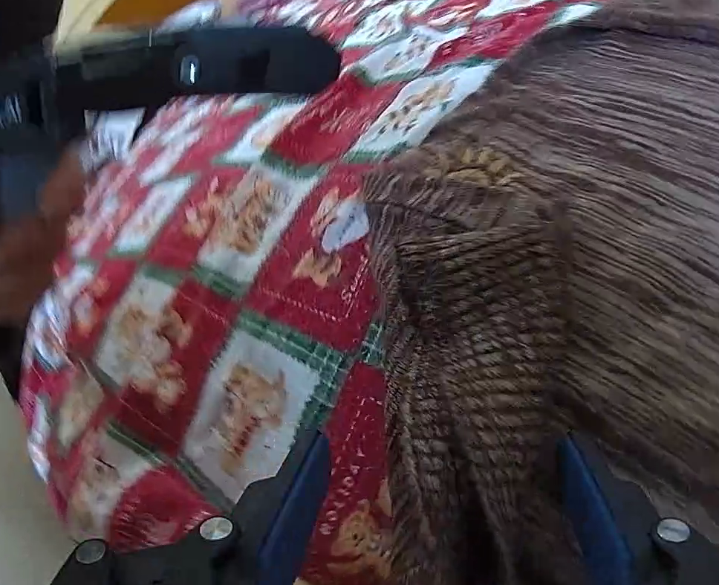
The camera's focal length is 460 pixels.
[request] Between the spot at pixel x=100, y=459 and the spot at pixel x=656, y=145, what's closest to the camera?
[reply] spot at pixel x=656, y=145
[request] Depth of the spot at pixel x=258, y=201 from the viewer, in mm? Just the number.
[reply] 278
[request] How far does the spot at pixel x=355, y=207 lie from the point of view of this shot, in mm? Just the number.
[reply] 222
[request] Nearer to camera: the spot at pixel x=185, y=37, or the spot at pixel x=446, y=59?
[reply] spot at pixel x=185, y=37
[request] For this image, determine the depth of the spot at pixel x=154, y=287. [mm] Just the number.
[reply] 289
[request] Estimate the true distance between the spot at pixel x=258, y=201 and the spot at pixel x=100, y=459. [mm] Just the number.
[reply] 181
